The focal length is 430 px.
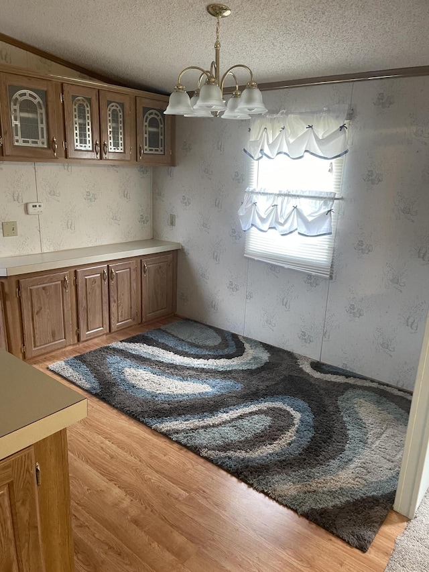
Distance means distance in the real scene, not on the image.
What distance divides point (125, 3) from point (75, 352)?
2.62 m

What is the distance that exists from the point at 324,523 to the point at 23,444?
148 centimetres

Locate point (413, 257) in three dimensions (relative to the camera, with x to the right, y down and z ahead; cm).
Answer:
(142, -20, 304)

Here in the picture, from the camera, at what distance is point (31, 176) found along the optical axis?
11.7 ft

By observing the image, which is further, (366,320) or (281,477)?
(366,320)

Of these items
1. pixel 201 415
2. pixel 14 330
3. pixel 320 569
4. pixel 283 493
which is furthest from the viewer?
pixel 14 330

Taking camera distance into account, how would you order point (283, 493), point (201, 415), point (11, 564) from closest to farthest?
1. point (11, 564)
2. point (283, 493)
3. point (201, 415)

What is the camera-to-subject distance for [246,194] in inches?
150

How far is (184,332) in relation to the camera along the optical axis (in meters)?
4.19

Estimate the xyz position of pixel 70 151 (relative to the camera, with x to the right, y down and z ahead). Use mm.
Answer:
(-1170, -1096, 3467)

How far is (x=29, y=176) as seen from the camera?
3.54 m

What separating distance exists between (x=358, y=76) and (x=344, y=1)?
963 mm

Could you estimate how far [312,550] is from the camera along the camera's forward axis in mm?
1857

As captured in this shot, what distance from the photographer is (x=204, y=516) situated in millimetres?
2027

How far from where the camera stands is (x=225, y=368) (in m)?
3.49

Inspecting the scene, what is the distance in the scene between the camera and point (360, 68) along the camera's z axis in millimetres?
2971

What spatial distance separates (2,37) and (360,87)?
8.81 feet

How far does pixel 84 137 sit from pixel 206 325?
6.93 feet

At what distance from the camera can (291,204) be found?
11.6ft

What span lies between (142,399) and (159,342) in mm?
993

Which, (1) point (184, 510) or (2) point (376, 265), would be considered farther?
(2) point (376, 265)

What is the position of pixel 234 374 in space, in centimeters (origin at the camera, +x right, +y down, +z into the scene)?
(16, 70, 339)

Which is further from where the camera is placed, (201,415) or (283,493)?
(201,415)
